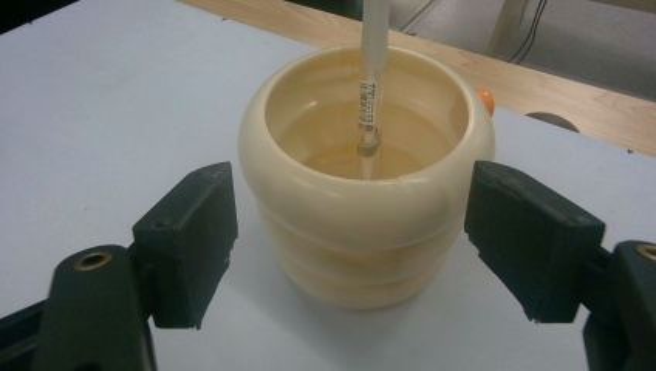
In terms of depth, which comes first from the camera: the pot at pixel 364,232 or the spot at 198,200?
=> The spot at 198,200
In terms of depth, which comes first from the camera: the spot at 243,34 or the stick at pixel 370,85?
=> The stick at pixel 370,85
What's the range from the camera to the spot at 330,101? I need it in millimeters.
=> Roughly 177 mm
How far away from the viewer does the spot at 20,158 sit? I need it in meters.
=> Roughly 0.262 m
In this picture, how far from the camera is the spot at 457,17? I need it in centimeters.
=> Roughly 173.0 cm
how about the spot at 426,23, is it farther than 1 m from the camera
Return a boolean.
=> True
